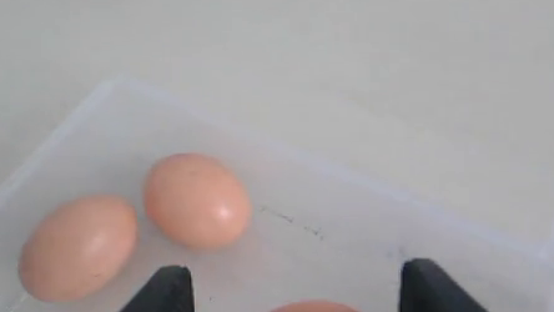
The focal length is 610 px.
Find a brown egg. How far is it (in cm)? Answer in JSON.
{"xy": [82, 243], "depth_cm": 27.9}
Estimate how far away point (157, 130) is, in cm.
36.7
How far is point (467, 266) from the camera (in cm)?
29.1
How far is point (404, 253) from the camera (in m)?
0.298
